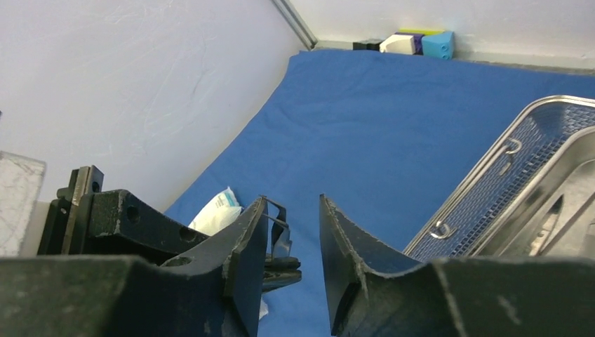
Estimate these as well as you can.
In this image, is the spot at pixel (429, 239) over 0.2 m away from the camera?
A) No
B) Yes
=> B) Yes
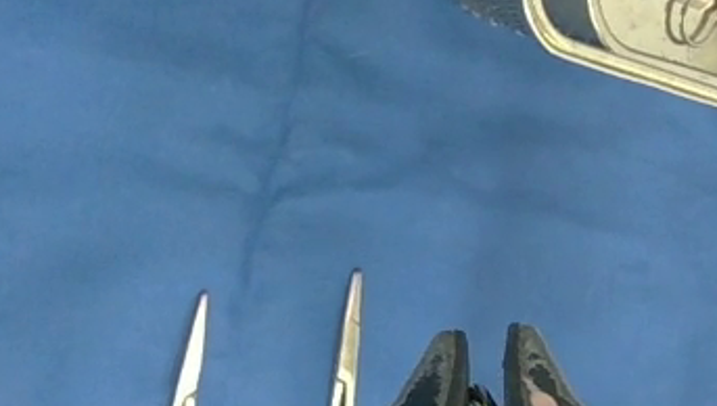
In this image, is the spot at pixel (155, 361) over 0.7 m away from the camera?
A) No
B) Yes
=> A) No
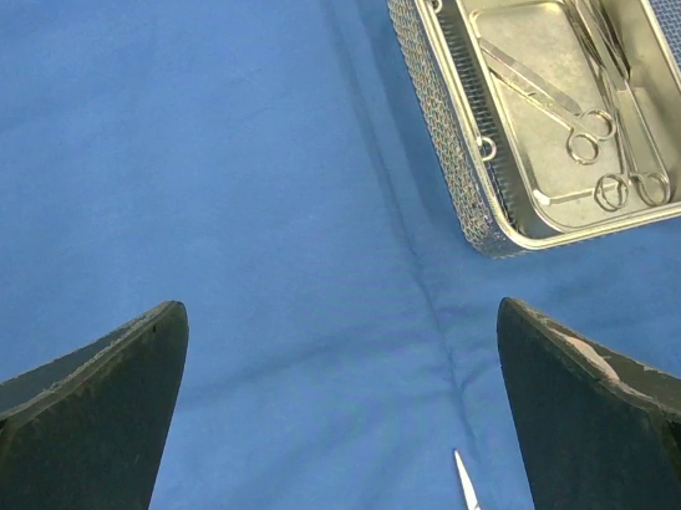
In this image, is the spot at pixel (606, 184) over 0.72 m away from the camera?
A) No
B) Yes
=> A) No
